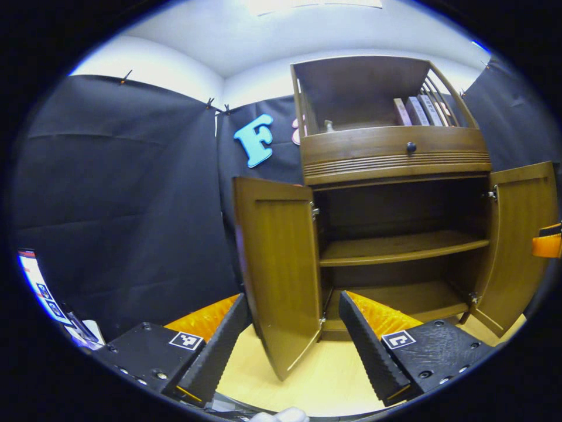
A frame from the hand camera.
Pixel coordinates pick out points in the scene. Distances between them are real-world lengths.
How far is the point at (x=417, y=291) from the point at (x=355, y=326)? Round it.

about 0.73 m

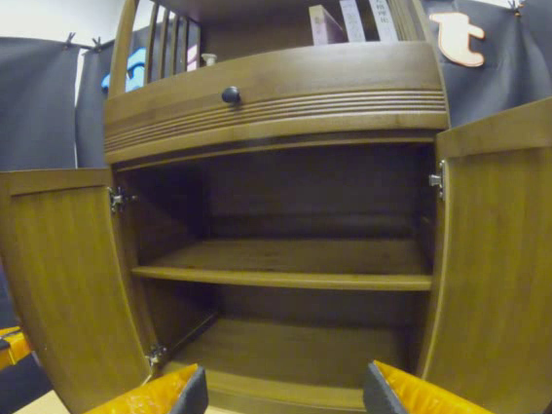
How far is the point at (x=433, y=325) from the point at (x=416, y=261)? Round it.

about 0.15 m

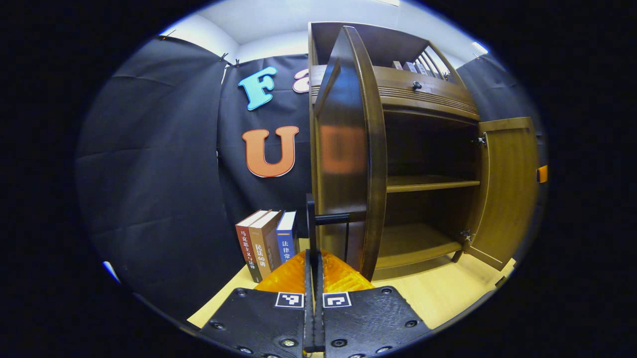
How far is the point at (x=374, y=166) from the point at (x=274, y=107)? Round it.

about 0.84 m

